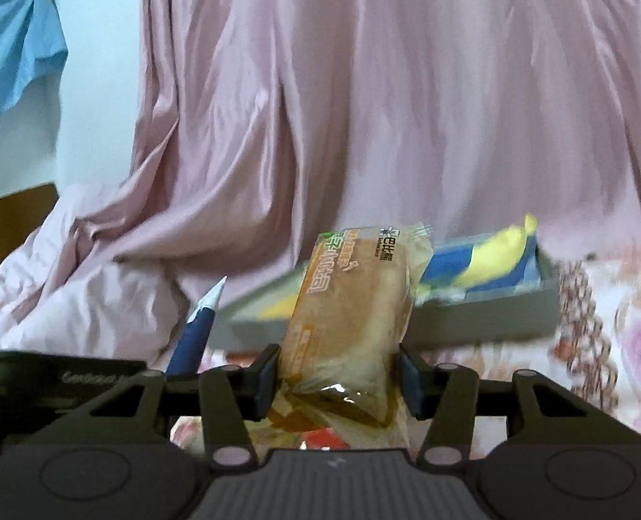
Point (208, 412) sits 7 cm from the camera.
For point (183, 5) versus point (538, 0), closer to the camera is point (538, 0).
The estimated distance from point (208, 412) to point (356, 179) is 57 cm.
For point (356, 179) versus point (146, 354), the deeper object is point (356, 179).
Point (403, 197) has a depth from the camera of 57 cm.
